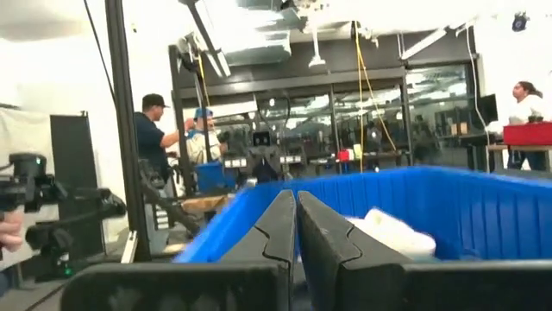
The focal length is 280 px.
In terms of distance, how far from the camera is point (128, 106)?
0.734 meters

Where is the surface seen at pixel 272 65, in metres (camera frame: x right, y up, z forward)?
(-0.024, 1.656, 5.219)

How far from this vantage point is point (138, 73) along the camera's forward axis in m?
4.039

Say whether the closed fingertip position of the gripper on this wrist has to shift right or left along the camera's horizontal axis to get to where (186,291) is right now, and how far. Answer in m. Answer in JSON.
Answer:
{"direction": "left", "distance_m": 0.022}

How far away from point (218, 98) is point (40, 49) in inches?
103.42

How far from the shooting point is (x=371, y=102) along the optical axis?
507.0 cm

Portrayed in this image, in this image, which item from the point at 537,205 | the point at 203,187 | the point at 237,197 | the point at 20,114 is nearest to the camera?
the point at 537,205

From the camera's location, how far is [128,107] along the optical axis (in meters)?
0.732

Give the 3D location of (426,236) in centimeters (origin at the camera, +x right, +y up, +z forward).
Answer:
(31.3, -16.8, 57.3)

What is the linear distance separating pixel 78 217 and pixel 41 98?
3.565 metres

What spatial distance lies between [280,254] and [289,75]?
5.345 meters

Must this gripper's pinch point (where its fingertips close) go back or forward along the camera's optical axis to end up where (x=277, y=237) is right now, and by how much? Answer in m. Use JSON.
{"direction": "back", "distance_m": 0.041}

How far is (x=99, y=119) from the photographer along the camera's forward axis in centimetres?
366.9

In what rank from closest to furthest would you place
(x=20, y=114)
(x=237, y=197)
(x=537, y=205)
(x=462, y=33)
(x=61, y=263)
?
(x=537, y=205) < (x=237, y=197) < (x=61, y=263) < (x=20, y=114) < (x=462, y=33)

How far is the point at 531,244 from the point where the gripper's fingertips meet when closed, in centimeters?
45.1

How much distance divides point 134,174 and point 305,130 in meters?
4.508

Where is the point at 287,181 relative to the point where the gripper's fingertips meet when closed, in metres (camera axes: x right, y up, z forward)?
(0.020, -0.044, 0.529)

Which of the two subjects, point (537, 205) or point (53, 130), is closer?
point (537, 205)

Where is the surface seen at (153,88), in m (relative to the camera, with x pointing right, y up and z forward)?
(-1.774, 0.963, 4.092)

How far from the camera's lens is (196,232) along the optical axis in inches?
29.53

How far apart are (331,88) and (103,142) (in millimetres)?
3747

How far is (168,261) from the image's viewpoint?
77.2 centimetres

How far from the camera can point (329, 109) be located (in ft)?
16.777

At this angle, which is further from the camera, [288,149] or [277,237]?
[288,149]

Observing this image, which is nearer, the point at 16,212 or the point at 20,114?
the point at 16,212

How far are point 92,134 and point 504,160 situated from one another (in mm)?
5363

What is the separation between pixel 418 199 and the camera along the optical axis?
0.625m
